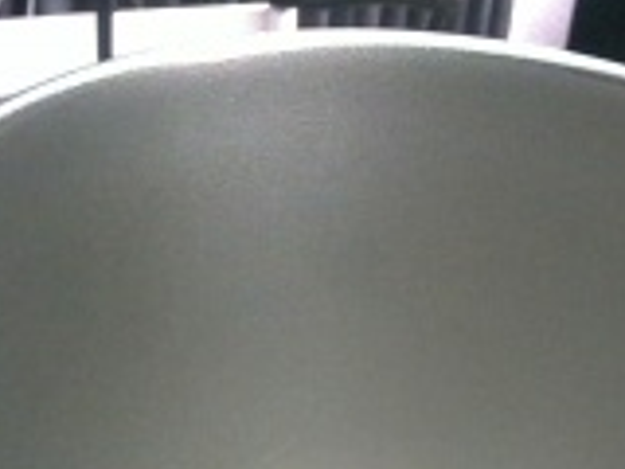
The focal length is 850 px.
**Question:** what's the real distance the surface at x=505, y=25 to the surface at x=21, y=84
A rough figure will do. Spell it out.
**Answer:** One hundred thirty-five centimetres.

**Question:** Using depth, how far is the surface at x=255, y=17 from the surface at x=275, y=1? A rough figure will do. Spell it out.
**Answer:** Eighty-three centimetres.

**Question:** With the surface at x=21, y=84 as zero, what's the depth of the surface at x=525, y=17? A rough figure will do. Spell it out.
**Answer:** Seventy-three centimetres.

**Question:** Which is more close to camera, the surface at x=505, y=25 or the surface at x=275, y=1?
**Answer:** The surface at x=275, y=1.

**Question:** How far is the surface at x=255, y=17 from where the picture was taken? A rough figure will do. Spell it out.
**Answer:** One hundred seventy-eight centimetres.

